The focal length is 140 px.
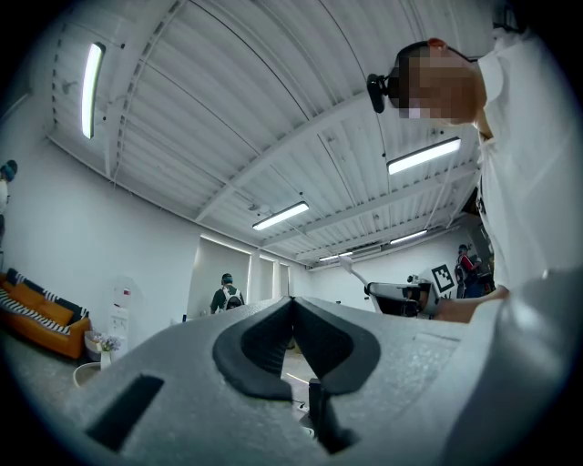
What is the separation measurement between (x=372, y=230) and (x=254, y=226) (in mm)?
3321

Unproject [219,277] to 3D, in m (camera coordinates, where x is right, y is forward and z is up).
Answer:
(-1.689, 2.883, -1.119)

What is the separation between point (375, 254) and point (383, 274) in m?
0.85

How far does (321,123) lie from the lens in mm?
1146

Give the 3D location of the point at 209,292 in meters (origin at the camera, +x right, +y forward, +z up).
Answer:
(-1.772, 2.533, -1.365)

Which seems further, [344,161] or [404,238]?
[404,238]

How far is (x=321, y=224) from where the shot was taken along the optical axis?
122.61 inches

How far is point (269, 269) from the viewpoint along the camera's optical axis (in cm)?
443.6

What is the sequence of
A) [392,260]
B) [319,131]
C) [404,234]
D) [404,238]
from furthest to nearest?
[392,260], [404,234], [404,238], [319,131]

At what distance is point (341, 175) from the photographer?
199.0 cm

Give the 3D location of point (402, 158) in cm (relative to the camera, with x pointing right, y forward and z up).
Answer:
(137.8, 133.6, 88.9)

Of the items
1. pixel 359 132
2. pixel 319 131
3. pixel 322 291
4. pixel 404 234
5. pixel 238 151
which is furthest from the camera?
pixel 322 291

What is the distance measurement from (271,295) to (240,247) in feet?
6.06

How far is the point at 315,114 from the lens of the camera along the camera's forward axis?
1.22 metres

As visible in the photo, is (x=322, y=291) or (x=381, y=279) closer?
(x=381, y=279)

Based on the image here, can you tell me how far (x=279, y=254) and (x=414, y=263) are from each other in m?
4.94

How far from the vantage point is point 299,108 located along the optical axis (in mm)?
1167

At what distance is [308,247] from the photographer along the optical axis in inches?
181.29

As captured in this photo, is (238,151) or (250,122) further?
(238,151)

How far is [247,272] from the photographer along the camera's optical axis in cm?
363.7

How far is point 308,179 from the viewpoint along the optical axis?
6.843ft

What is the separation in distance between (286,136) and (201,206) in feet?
7.17

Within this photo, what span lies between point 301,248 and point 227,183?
11.301ft
